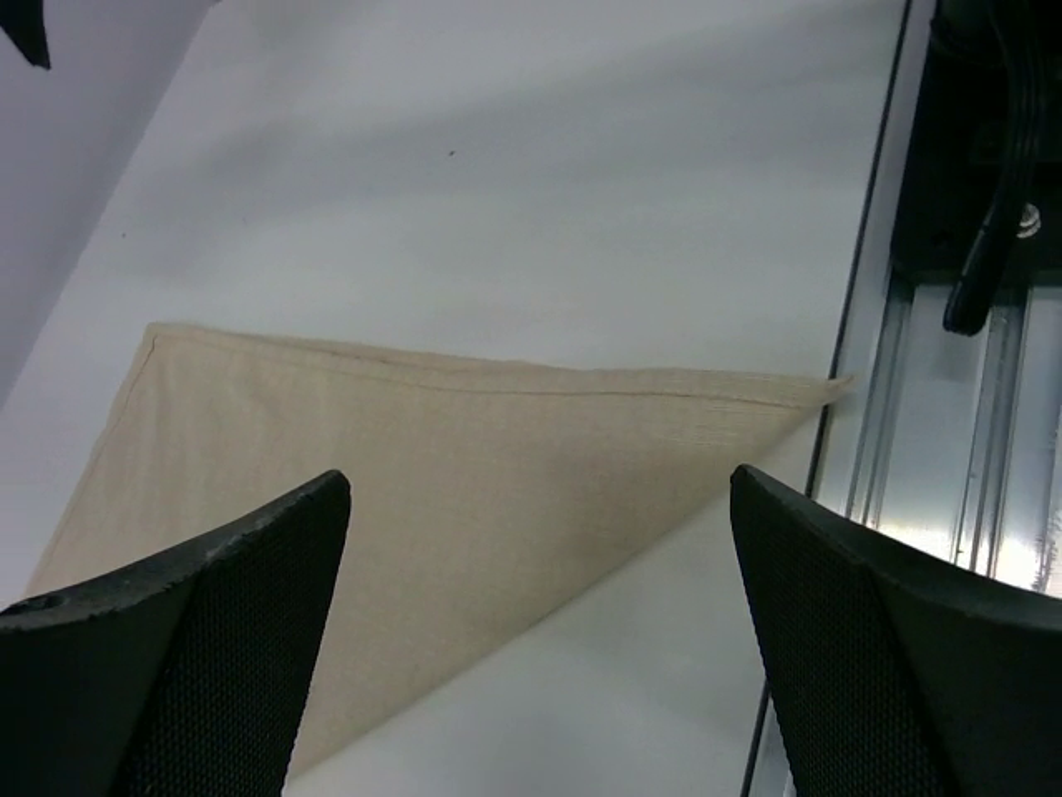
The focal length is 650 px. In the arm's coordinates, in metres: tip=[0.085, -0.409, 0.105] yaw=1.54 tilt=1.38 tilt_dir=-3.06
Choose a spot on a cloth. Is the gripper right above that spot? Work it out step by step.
Cloth: pixel (510, 482)
Where the gripper would land: (676, 564)
Gap right in the image ≈ -0.066 m
Gap up in the image ≈ 0.041 m
Image right, in the arm's axes = (cos(yaw), sin(yaw)) = (cos(1.54), sin(1.54)) = (0.031, 1.000)
Image up, in the arm's axes = (-sin(yaw), cos(yaw)) = (-1.000, 0.031)
Move = gap right × image right + gap up × image up = -0.066 × (0.031, 1.000) + 0.041 × (-1.000, 0.031) = (-0.043, -0.065) m
Target = tip + move = (0.085, -0.409) + (-0.043, -0.065) = (0.042, -0.474) m
Length of the move = √((-0.043)² + (-0.065)²) = 0.078 m
Lined up (within 0.02 m)? 0.078 ≥ 0.02, so no
